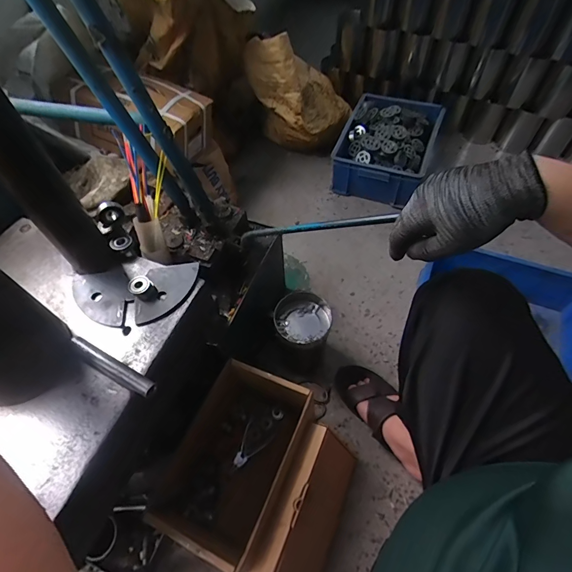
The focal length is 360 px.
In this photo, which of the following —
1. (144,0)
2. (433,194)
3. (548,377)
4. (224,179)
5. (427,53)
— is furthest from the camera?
(427,53)

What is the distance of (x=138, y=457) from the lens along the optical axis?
76.8 centimetres

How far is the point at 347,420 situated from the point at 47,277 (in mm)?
698

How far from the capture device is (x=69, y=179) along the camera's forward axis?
899 mm

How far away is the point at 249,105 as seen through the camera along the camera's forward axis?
57.71 inches

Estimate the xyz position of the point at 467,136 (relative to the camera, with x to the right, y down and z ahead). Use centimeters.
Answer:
(76.4, -63.1, 153.6)

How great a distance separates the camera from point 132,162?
627 mm

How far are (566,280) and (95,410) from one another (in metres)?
1.09

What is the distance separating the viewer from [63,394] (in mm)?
478

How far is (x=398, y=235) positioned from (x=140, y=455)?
70.0 centimetres

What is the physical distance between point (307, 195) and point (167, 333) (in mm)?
958

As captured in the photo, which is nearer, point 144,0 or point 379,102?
point 144,0

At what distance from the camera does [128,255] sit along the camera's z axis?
0.60m

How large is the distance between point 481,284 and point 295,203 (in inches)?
37.50

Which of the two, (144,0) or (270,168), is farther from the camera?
(270,168)

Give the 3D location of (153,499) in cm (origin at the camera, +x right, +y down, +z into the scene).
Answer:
(-27.3, 44.0, 75.1)

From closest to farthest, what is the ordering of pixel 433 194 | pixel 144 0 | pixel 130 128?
pixel 433 194 → pixel 130 128 → pixel 144 0

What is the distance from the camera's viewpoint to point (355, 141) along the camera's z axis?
1243mm

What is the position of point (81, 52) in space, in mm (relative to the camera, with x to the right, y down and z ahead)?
(-269, -307, 479)

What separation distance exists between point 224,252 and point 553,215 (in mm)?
588

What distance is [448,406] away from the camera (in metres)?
0.44

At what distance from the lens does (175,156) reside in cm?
58.2

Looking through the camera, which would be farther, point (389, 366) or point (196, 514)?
point (389, 366)
